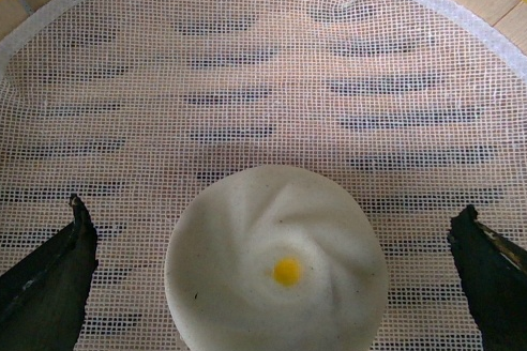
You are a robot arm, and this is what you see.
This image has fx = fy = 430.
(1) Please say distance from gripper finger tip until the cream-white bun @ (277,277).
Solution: 14 mm
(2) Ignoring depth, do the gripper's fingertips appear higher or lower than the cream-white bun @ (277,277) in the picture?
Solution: higher
